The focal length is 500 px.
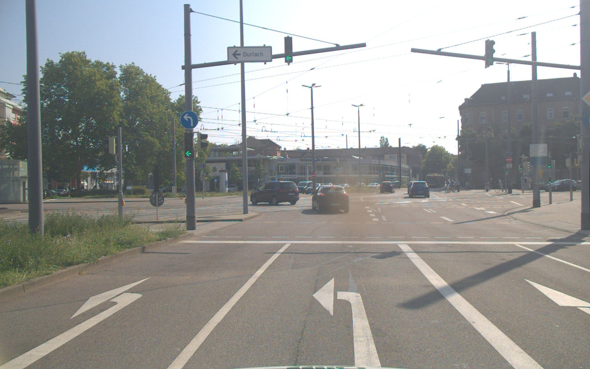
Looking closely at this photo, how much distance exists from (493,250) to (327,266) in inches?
191

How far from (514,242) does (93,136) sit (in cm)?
7123

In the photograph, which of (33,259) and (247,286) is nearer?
(247,286)

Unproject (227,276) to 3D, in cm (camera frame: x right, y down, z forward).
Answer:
(-120, 150, 825)

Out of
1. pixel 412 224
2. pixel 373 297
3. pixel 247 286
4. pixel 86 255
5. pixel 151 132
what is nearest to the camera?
pixel 373 297

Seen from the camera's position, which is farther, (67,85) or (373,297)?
(67,85)

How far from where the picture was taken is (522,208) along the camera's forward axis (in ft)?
97.0

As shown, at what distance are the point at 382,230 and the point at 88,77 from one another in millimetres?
60006

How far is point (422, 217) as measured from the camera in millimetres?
23540

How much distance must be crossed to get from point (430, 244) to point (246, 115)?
1373 cm

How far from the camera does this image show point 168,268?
9.05 metres

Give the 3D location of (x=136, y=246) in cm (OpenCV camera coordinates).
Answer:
(-369, 139, 1119)

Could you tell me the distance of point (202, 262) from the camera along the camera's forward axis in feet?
31.8

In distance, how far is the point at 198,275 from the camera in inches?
329

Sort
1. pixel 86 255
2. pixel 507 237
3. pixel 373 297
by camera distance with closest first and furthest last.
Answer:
pixel 373 297
pixel 86 255
pixel 507 237

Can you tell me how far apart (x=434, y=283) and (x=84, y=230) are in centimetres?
906

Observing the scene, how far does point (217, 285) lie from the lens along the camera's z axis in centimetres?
750

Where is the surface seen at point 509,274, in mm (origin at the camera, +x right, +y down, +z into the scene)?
(3657, 1535, 8639)

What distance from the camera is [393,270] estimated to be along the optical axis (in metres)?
8.97

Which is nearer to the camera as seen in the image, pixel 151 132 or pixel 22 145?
pixel 22 145

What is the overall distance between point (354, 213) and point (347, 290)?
1932cm

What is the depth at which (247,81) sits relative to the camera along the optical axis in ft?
75.8

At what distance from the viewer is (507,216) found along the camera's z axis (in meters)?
24.6
